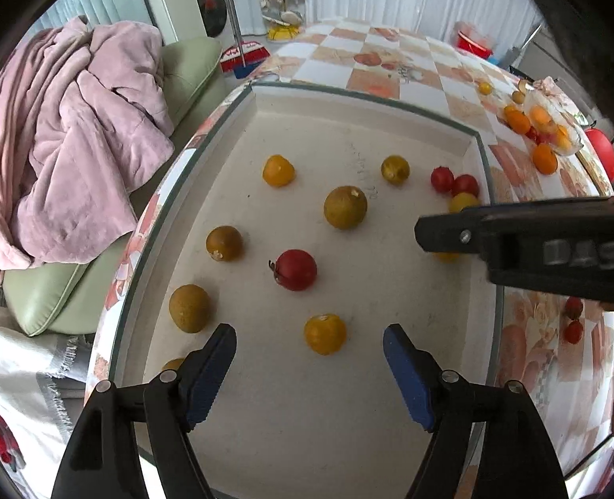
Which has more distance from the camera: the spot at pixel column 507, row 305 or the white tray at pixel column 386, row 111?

the white tray at pixel column 386, row 111

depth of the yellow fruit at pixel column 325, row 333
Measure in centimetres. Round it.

12 centimetres

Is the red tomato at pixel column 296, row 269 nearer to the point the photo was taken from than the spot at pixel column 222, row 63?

yes

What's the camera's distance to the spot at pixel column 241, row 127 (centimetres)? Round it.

19 centimetres

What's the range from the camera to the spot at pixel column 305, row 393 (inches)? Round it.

5 inches

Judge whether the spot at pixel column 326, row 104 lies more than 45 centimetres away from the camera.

no

